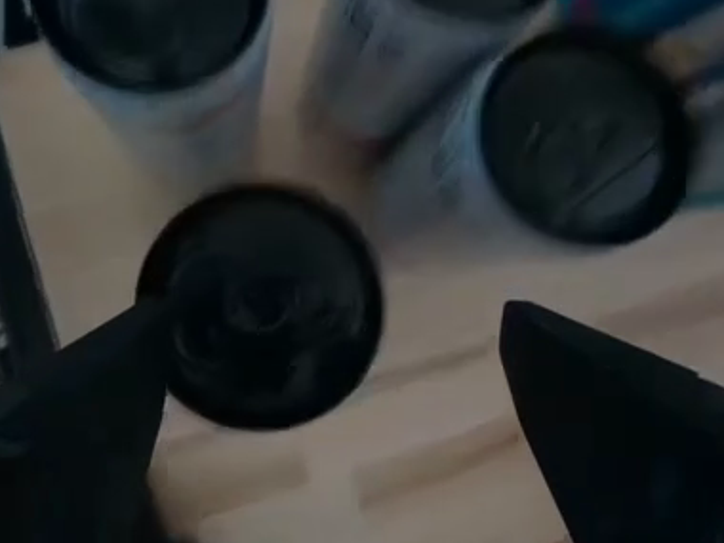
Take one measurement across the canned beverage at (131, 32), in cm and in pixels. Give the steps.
Actual size: about 5.1 cm
Endpoints: (42, 32), (269, 32)
Size in pixels = 269 - 42 = 227 px
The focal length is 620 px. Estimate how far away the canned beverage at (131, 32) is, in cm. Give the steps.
Depth = focal length * actual size / size in pixels = 620 * 5.1 / 227 = 13.9 cm
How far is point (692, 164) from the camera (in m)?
0.15
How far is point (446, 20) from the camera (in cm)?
14.7
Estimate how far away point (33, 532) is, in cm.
6.1
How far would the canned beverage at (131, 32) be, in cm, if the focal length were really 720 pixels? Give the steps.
Depth = focal length * actual size / size in pixels = 720 * 5.1 / 227 = 16.2 cm
